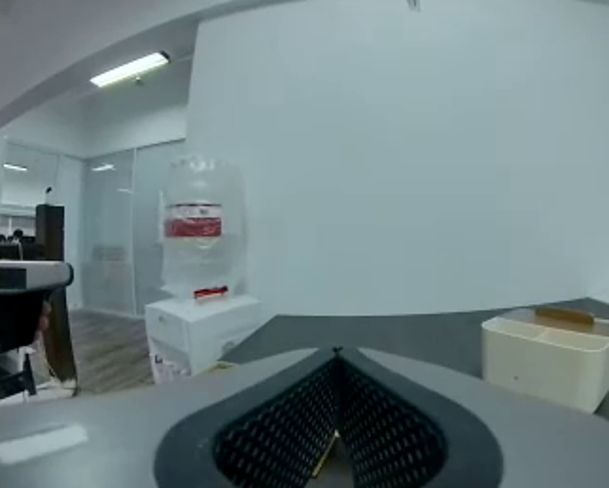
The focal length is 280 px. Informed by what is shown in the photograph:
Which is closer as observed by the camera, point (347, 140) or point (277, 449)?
point (277, 449)

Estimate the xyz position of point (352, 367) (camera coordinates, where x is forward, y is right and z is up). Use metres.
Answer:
(0.098, 0.016, -0.045)

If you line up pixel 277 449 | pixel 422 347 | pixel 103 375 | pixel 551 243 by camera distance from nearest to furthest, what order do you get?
1. pixel 277 449
2. pixel 422 347
3. pixel 551 243
4. pixel 103 375

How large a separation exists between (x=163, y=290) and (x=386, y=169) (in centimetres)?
79.9

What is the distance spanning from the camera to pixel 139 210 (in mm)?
3505

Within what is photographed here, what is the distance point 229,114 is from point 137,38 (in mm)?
813

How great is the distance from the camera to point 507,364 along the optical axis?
0.35m

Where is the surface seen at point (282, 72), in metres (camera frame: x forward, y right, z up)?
(0.984, -0.097, 0.645)

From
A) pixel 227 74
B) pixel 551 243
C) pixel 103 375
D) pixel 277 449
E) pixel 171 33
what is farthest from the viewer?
pixel 103 375

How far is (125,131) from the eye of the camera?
339.1 cm

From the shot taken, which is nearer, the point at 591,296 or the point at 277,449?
the point at 277,449

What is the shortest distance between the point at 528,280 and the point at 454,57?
0.81 meters

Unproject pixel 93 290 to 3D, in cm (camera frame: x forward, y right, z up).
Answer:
(387.5, -313.9, -72.8)

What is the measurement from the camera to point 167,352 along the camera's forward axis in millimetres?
793

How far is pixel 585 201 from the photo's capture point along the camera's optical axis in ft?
2.25

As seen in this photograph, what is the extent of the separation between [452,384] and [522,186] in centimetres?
97.1

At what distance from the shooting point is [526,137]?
74.1 cm

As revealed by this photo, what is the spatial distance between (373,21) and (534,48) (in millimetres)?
621

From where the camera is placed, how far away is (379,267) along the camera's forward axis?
91.0 cm

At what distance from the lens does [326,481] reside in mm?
287

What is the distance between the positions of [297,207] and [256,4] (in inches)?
36.29

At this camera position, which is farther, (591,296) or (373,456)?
(591,296)

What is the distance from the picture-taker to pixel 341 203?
0.94m
